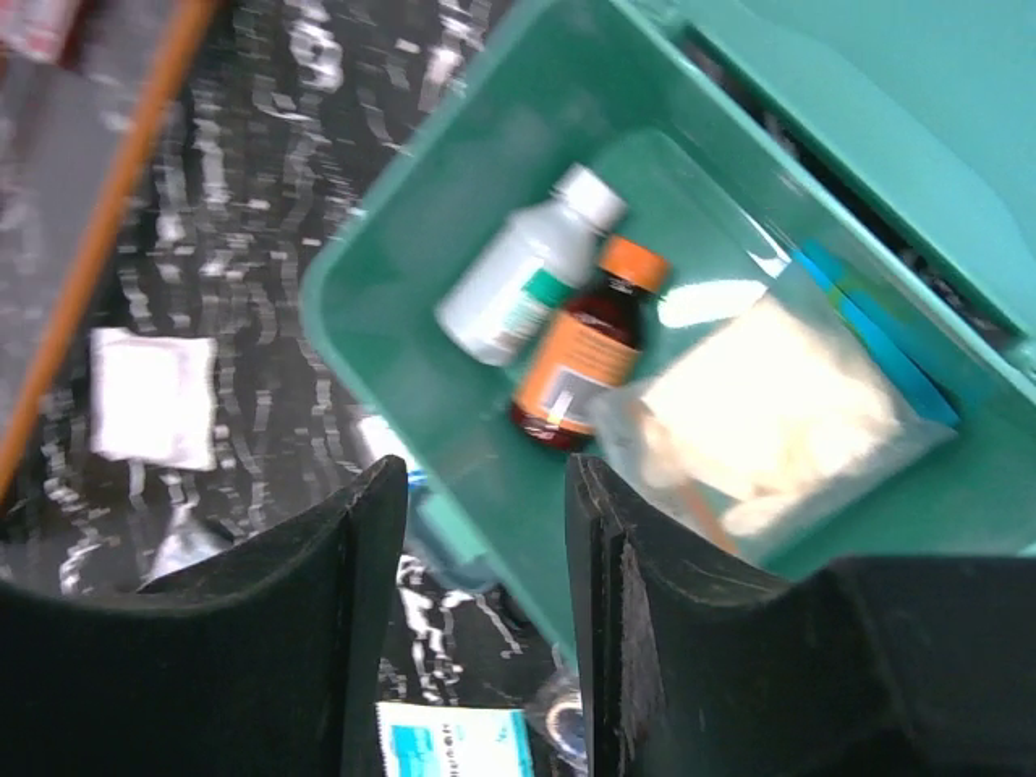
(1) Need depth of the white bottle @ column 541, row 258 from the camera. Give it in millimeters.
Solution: about 288 mm
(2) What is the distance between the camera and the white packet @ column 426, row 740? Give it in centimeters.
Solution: about 38.5 cm
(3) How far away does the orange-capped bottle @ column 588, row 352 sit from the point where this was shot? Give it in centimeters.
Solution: about 28.3 cm
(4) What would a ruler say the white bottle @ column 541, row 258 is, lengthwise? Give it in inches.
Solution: about 3.9 in
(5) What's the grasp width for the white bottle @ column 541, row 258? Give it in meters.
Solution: about 0.043 m
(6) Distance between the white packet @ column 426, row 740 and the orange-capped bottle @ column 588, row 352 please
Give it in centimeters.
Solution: about 26.6 cm
